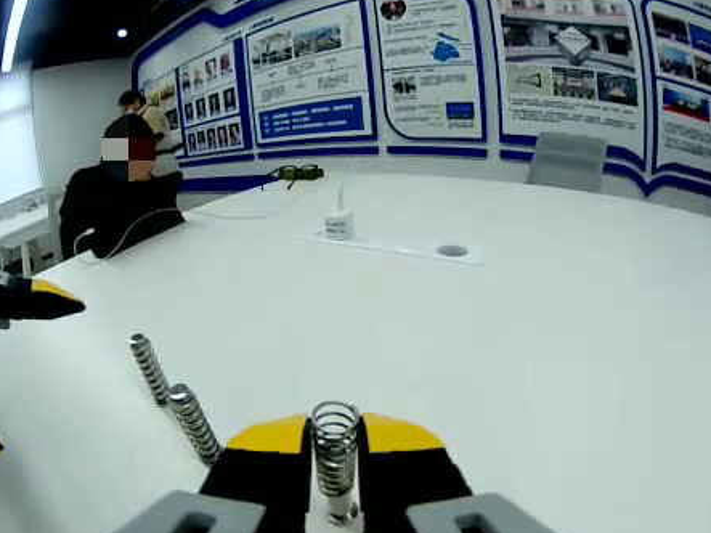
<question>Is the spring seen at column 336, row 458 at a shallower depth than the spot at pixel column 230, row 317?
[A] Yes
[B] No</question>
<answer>[A]</answer>
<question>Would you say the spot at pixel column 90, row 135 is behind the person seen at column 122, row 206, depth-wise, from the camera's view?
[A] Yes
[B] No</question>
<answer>[A]</answer>
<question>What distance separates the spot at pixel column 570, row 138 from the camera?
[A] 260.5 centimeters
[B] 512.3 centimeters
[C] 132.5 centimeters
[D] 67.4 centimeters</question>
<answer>[C]</answer>
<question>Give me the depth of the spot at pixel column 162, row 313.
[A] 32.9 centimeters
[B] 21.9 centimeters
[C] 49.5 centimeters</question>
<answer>[A]</answer>
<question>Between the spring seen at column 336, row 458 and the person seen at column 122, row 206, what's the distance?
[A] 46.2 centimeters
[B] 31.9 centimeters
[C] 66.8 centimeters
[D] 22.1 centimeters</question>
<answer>[C]</answer>
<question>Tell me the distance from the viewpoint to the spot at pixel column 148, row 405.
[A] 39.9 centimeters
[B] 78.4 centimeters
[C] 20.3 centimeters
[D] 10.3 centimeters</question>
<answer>[C]</answer>
